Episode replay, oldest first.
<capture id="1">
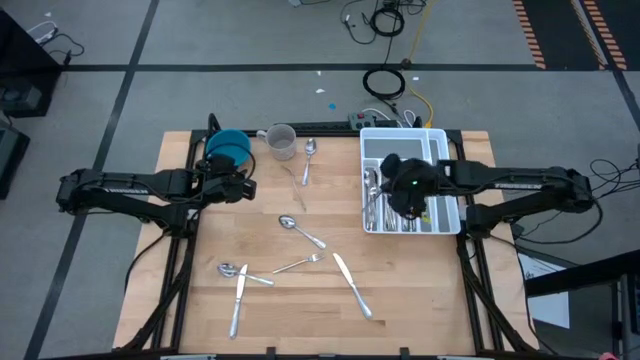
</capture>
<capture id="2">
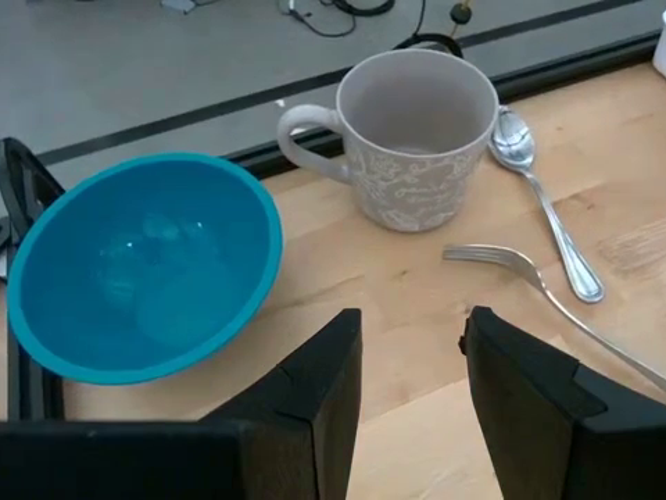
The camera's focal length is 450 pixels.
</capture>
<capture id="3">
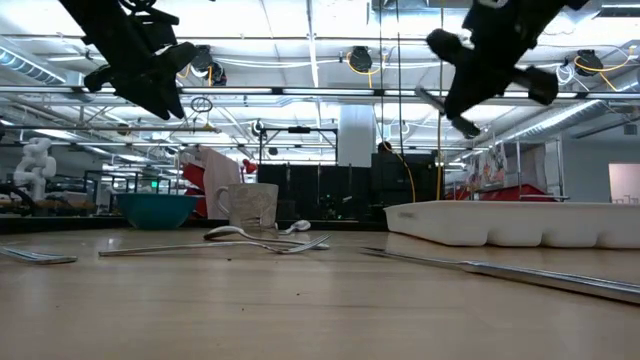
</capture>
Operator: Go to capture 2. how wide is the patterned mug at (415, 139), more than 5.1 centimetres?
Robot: Yes
